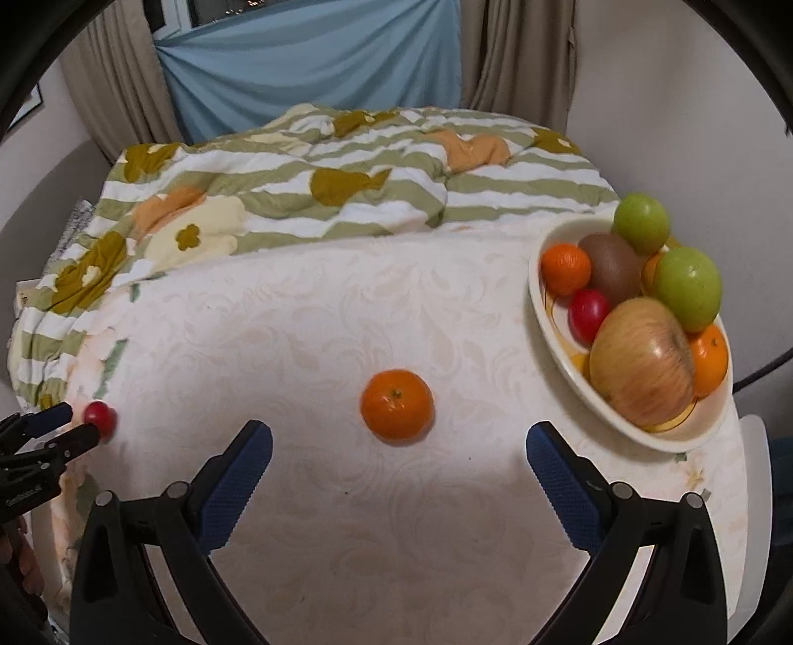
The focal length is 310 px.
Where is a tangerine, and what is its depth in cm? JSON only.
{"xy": [396, 405], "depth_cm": 14.2}
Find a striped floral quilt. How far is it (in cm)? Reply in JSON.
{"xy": [347, 174], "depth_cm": 56.7}
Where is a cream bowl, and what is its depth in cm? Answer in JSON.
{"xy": [554, 338], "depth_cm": 15.1}
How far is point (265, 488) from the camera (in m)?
0.148
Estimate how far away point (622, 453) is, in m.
0.144
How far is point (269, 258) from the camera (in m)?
0.243
